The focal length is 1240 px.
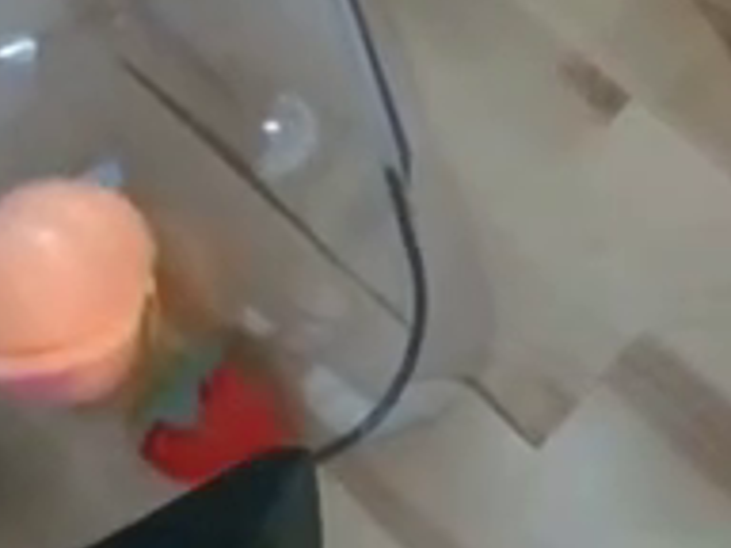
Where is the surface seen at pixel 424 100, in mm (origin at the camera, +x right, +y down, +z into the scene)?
(18, -48, 348)

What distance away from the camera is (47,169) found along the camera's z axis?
0.381 meters

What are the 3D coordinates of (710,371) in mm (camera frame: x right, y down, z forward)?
(90, 25, 314)

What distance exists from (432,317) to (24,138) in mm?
133

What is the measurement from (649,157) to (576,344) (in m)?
0.054

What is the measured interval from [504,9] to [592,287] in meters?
0.081

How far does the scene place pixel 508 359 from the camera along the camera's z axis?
0.332 m

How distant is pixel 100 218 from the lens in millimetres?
337

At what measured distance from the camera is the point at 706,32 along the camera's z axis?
0.325m

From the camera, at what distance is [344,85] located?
355mm

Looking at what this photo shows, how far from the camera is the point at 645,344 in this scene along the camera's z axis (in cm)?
32.0

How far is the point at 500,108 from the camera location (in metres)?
0.341

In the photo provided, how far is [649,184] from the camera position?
325mm

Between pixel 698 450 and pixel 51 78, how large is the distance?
0.704ft

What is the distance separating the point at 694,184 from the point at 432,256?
7.4cm

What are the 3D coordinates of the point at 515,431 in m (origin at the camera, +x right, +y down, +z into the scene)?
(0.041, 0.042, 0.329)

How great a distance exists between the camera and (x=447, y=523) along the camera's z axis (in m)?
0.332
